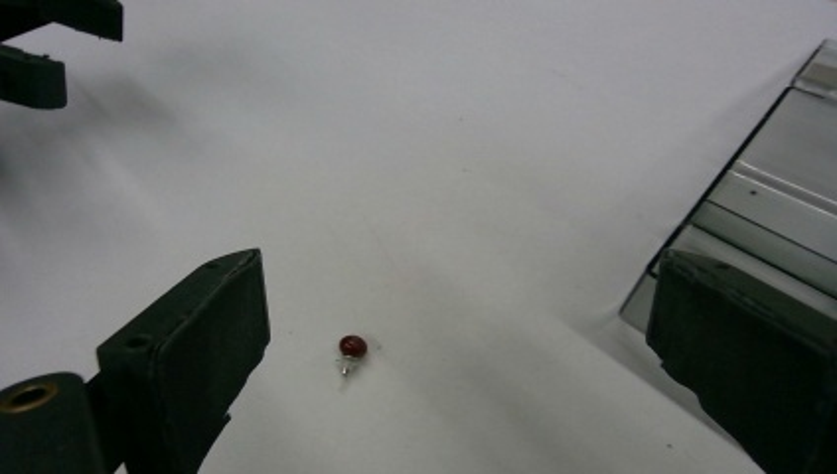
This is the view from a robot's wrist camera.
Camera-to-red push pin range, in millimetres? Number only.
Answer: 167
